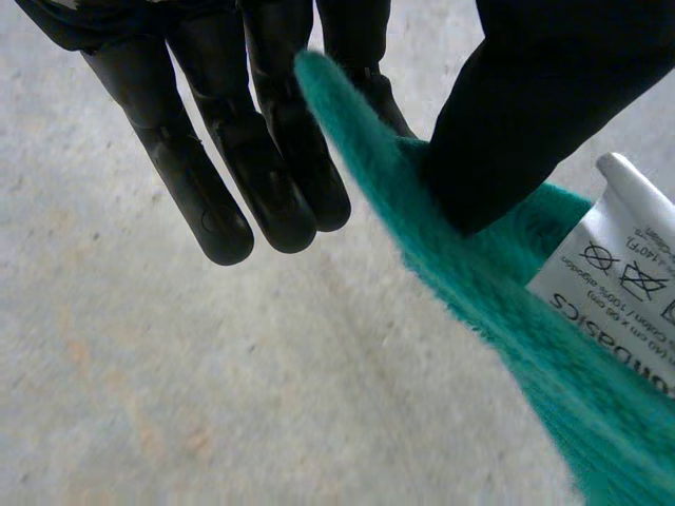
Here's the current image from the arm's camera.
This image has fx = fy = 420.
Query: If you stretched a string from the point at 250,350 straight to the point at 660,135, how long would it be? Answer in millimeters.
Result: approx. 1030 mm
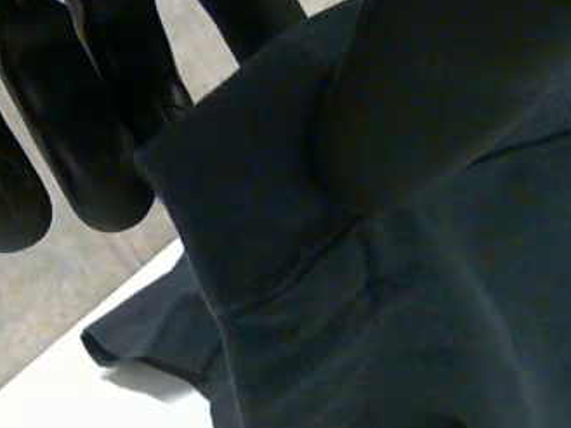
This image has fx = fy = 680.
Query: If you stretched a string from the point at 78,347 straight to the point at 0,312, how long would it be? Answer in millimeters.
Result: approx. 92 mm
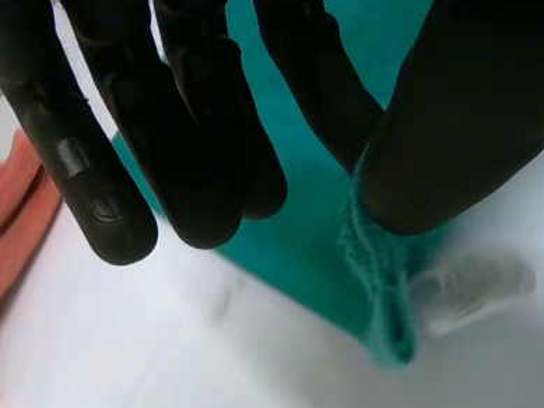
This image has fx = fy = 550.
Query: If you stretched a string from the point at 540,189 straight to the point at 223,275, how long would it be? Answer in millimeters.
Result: approx. 155 mm
